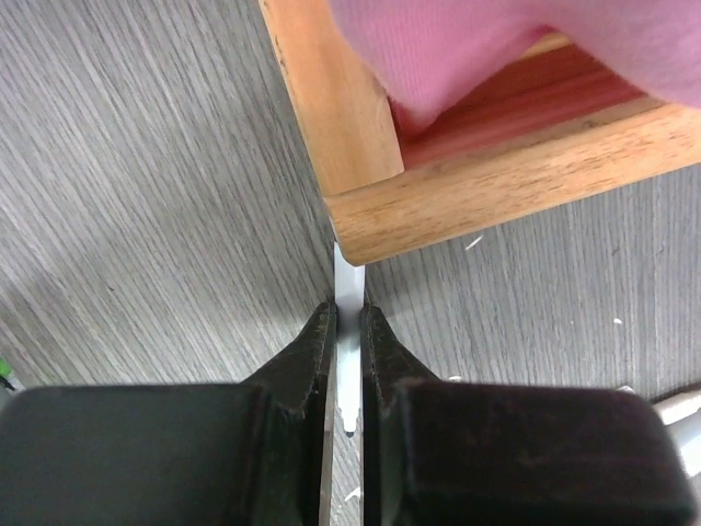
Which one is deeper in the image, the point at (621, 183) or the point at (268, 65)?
The point at (268, 65) is more distant.

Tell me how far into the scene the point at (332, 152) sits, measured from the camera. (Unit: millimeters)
About 75 mm.

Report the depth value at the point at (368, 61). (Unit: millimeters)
The depth is 67 mm.

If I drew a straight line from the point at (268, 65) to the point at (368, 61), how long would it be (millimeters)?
Estimated: 61 mm.

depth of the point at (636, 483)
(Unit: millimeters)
That's 30 mm.

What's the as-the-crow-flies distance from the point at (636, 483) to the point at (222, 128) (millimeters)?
Close to 122 mm.

